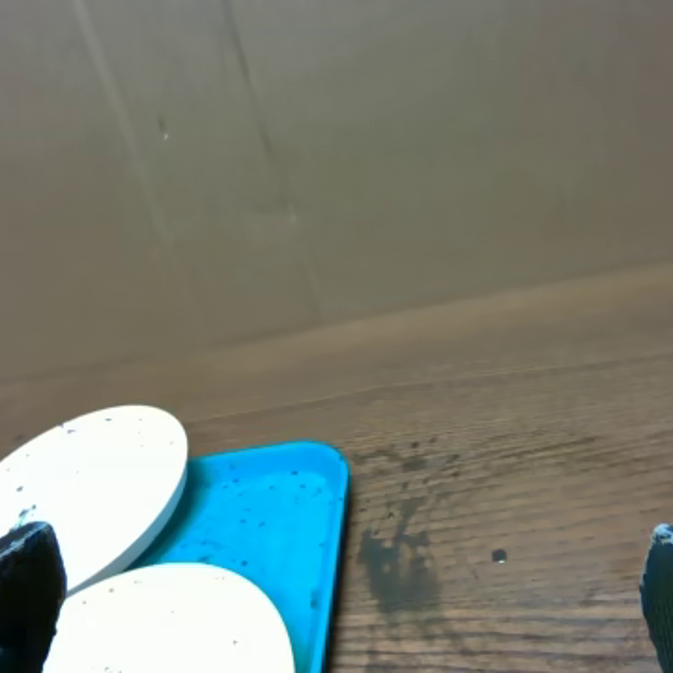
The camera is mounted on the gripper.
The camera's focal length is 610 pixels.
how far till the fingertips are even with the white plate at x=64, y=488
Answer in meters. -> 0.295 meters
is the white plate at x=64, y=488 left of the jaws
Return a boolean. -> True
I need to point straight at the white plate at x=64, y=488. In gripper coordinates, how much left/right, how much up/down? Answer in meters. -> 0.219 meters to the left, then 0.226 meters down
